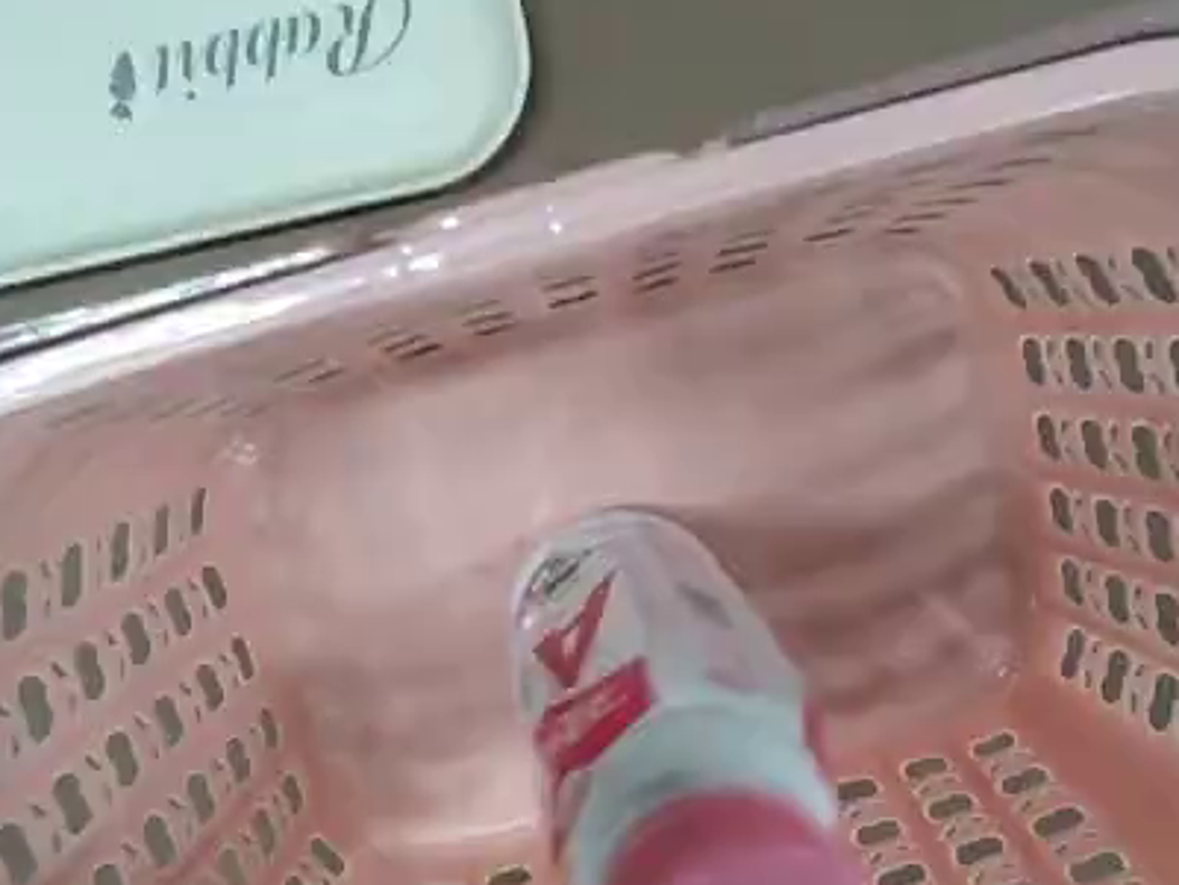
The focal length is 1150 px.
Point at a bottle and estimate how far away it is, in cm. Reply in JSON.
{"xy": [689, 795], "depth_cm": 16.6}
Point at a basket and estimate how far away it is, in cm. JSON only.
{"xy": [1086, 377], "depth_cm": 29.4}
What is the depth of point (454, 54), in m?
0.31
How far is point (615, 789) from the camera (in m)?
0.17
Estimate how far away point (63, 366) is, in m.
0.17
